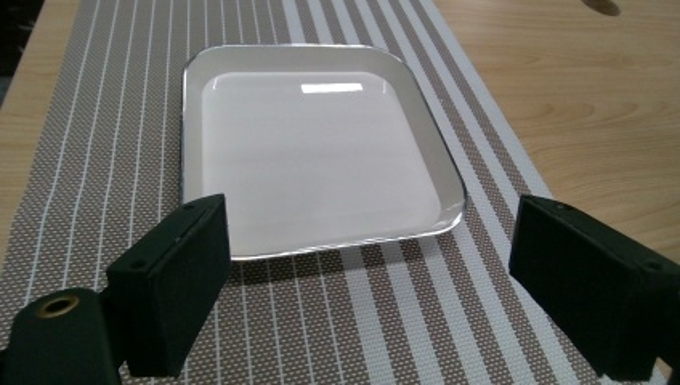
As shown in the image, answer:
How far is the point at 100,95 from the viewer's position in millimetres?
210

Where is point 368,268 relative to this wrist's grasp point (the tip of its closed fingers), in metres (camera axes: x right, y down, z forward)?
(0.005, 0.032, 0.067)

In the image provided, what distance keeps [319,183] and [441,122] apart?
10.6 cm

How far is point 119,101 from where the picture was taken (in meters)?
0.210

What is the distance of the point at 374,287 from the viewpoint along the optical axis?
0.176 metres

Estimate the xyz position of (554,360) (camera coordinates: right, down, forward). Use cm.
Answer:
(10.6, 8.3, 17.1)

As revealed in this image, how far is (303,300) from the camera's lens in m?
0.166

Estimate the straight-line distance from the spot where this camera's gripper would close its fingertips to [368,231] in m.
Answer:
0.080

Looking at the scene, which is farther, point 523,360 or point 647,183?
point 647,183

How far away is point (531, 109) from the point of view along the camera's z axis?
27.5 centimetres

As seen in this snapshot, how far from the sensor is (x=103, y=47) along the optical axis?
23.1 centimetres

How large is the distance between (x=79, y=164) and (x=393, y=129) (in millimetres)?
185

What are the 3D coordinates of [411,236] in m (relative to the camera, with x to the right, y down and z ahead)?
(0.037, 0.023, 0.181)

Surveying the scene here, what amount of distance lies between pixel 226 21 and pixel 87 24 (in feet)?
0.307

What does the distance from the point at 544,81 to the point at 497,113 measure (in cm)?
7.6

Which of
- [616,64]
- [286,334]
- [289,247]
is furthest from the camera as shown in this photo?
[616,64]

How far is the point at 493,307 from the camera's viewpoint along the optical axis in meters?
0.181

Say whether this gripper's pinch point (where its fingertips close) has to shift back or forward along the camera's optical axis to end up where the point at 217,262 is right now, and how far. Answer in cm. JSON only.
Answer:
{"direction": "back", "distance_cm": 2.9}

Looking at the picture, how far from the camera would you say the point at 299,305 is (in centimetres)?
16.5

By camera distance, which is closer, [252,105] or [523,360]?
[523,360]

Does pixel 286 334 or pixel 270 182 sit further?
pixel 270 182

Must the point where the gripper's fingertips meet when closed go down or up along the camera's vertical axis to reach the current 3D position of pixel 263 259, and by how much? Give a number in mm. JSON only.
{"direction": "down", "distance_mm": 24}

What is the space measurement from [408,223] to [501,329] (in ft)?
0.233

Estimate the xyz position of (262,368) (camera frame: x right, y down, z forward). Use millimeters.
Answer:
(-33, 75, 148)

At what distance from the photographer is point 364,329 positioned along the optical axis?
164mm

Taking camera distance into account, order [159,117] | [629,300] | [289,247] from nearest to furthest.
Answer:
[629,300]
[289,247]
[159,117]

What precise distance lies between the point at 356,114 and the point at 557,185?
5.71 inches
